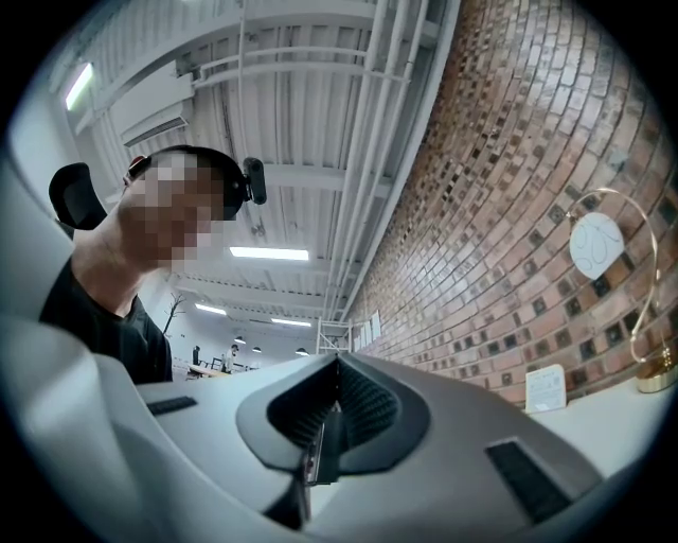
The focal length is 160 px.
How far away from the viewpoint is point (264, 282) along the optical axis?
3946 mm

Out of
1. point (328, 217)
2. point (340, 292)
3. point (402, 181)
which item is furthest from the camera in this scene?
point (340, 292)

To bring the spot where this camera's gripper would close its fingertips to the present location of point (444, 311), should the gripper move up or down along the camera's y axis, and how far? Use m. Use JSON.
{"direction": "down", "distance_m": 0.162}

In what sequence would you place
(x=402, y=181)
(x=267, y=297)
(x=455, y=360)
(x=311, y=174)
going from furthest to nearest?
(x=267, y=297) > (x=311, y=174) > (x=402, y=181) > (x=455, y=360)

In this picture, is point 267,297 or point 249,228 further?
point 267,297

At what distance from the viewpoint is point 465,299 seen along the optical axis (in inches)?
23.98

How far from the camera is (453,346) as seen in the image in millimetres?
625

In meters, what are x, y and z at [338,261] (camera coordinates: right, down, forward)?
(0.004, -0.147, 2.679)

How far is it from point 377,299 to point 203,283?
5050mm

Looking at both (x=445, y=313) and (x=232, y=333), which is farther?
(x=232, y=333)

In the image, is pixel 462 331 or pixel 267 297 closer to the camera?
pixel 462 331

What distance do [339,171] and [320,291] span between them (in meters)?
3.073

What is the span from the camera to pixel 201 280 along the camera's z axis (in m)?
4.036

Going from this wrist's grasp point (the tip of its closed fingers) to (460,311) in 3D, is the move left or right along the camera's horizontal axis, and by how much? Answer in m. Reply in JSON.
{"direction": "right", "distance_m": 0.575}

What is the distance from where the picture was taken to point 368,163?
130.8 centimetres

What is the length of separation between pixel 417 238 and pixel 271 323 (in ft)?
16.539

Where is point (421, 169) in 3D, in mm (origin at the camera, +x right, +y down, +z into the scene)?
(639, -780, 1037)

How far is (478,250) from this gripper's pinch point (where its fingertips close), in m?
0.771

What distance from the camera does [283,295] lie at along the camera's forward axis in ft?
13.911

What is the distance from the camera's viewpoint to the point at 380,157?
1274 mm

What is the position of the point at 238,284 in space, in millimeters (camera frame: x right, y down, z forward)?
(-2796, 410, 4087)

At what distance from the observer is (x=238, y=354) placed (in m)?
4.272

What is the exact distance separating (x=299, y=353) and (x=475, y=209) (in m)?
5.143

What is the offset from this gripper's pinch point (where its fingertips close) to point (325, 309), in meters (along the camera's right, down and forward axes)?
(-0.313, 0.948, 3.931)

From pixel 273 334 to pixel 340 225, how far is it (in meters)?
4.323

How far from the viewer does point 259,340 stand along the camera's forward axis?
454.3 cm

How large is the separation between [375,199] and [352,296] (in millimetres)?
1977
